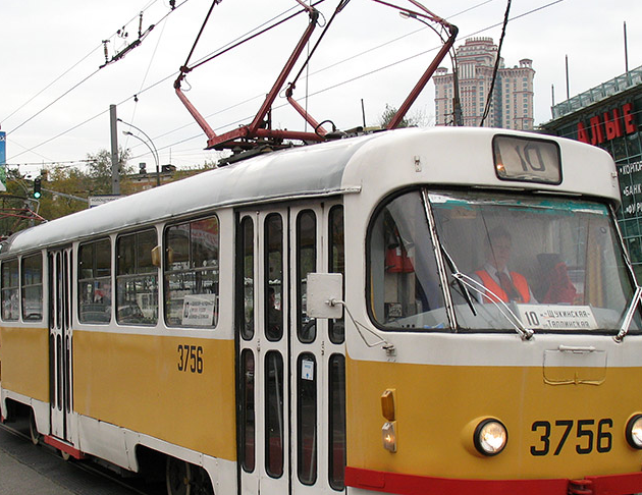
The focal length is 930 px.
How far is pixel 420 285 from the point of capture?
17.6 ft

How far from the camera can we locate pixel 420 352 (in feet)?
17.0

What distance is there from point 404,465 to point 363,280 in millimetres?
1100

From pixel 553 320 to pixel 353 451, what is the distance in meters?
1.40

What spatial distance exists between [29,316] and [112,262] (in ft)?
10.7

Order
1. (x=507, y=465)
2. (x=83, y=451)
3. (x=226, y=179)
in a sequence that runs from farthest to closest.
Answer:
(x=83, y=451), (x=226, y=179), (x=507, y=465)

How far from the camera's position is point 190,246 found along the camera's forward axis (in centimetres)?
733

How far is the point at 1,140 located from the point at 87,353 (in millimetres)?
29898

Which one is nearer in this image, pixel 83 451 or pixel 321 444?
pixel 321 444

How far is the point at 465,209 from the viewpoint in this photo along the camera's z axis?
5.51m

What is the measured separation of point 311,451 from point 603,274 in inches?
84.3

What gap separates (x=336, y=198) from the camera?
5746mm

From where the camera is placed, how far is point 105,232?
9078mm

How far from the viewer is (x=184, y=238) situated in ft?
24.3

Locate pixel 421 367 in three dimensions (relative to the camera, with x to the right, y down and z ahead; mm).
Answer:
(559, 666, 5160)

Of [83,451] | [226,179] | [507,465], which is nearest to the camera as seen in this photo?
[507,465]

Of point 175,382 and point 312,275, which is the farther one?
point 175,382

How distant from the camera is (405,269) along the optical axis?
17.8ft

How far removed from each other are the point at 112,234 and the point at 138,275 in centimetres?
84

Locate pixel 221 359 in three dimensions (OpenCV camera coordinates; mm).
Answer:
(-705, 792, 6607)

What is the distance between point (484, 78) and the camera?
27.9 m

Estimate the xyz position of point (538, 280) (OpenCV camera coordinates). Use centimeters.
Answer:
(129, 20, 550)

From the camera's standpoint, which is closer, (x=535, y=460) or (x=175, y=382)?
(x=535, y=460)
